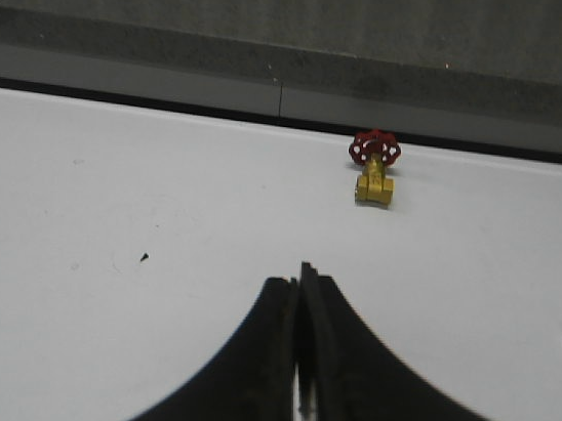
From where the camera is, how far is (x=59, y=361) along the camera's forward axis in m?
0.332

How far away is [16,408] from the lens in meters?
0.307

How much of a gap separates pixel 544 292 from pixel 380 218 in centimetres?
14.7

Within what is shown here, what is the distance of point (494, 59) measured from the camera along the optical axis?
19.80 inches

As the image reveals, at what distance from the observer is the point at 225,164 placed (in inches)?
20.11

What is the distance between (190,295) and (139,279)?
0.137 ft

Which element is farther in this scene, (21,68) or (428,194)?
(21,68)

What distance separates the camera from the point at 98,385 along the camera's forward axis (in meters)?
0.322

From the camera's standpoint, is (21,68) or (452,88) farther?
(21,68)

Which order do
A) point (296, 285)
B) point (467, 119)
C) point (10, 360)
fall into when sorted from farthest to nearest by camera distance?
1. point (467, 119)
2. point (10, 360)
3. point (296, 285)

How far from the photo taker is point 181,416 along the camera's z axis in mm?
66

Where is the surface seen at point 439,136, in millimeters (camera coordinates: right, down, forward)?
(181, -84, 567)

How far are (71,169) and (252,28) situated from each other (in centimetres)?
22.8

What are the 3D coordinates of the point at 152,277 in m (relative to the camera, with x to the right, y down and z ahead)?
(-0.099, 0.051, 0.392)

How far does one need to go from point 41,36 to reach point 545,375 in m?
0.564

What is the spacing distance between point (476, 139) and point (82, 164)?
419 millimetres

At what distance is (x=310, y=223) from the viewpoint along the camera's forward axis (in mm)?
453

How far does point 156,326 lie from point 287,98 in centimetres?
30.1

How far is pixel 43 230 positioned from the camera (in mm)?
420

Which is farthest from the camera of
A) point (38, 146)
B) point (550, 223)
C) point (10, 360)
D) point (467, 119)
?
point (467, 119)

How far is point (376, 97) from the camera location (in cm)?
54.1

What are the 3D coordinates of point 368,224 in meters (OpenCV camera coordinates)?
(0.080, 0.013, 0.458)

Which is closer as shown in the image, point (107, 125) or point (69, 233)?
point (69, 233)
